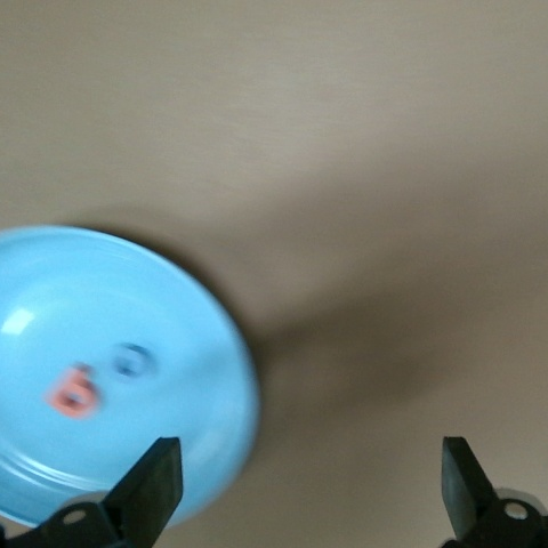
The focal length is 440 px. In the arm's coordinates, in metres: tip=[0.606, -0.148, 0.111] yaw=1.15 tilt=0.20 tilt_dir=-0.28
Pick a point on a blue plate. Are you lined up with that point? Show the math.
Blue plate: at (105, 354)
Where the gripper would land: (319, 326)
Offset right in the picture ≈ -0.131 m
Offset up in the picture ≈ -0.010 m
Picture right, in the arm's axes = (cos(yaw), sin(yaw)) = (cos(1.15), sin(1.15)) = (0.408, 0.913)
Picture up, in the arm's axes = (-sin(yaw), cos(yaw)) = (-0.913, 0.408)
Move = offset right · picture right + offset up · picture up = -0.131 · (0.408, 0.913) + (-0.010) · (-0.913, 0.408) = (-0.044, -0.124) m
Target = tip + move = (0.606, -0.148) + (-0.044, -0.124) = (0.562, -0.272) m
Distance to move = √((-0.044)² + (-0.124)²) = 0.132 m
Lined up (within 0.02 m)? 0.132 ≥ 0.02, so no
